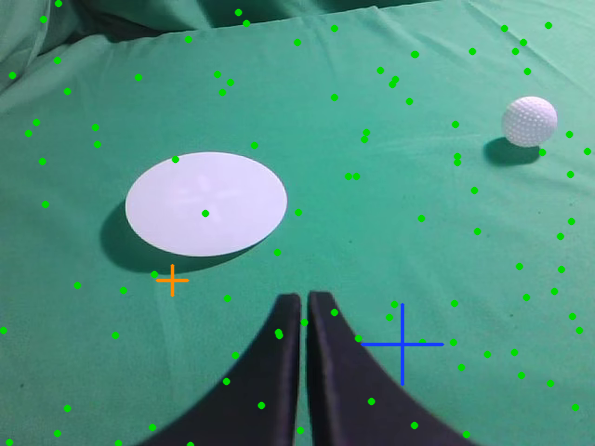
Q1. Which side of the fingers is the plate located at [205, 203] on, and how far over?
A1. Left by 72 millimetres

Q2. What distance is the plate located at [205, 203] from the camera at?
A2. Roughly 343 millimetres

